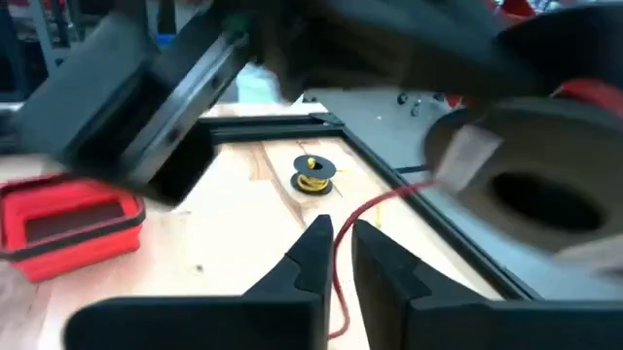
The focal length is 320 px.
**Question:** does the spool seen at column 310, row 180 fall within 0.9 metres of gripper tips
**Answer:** Yes.

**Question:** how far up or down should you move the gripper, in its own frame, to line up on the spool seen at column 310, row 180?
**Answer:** 0.117 metres down.

